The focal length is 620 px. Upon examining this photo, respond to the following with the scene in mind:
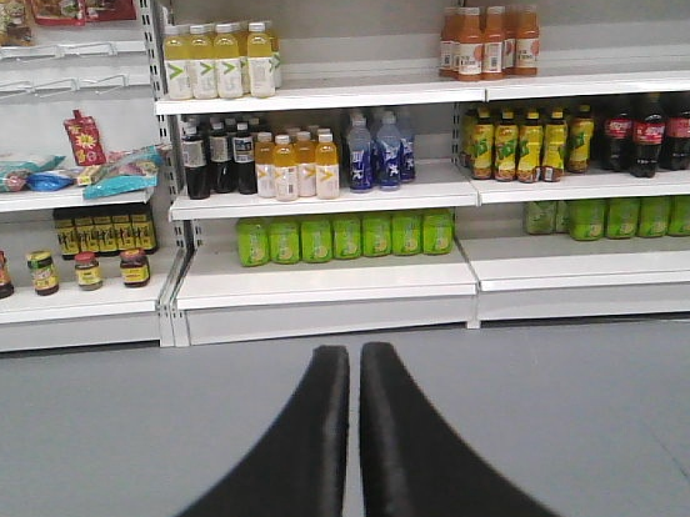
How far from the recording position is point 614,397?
4.959ft

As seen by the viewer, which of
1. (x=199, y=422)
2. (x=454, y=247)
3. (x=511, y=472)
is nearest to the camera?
(x=511, y=472)

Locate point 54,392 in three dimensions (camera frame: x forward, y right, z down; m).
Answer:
(1.604, -0.739, 0.341)

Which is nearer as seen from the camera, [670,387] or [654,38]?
[670,387]

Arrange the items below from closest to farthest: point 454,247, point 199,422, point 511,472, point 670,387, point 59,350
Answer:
point 511,472 < point 199,422 < point 670,387 < point 59,350 < point 454,247

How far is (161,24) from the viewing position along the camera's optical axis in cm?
182.5

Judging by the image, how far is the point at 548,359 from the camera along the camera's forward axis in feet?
5.38

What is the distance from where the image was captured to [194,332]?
67.99 inches

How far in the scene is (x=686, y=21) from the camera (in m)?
1.92

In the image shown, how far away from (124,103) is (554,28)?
135.6 centimetres

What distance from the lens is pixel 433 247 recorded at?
185.6cm

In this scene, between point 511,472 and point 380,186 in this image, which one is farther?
point 380,186

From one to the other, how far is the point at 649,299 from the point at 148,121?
1.64 metres

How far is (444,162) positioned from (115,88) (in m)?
1.06

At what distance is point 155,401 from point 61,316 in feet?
1.26

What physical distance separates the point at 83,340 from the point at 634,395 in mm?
1466

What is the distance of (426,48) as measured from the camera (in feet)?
6.28

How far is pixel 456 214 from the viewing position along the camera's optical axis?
2075 millimetres

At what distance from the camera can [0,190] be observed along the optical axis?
176.3 centimetres

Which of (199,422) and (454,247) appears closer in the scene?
(199,422)

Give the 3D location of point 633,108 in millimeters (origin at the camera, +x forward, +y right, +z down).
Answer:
(1855, 864, -454)

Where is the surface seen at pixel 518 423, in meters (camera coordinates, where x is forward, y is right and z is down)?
(1.452, 0.399, 0.383)

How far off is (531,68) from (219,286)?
1104 millimetres
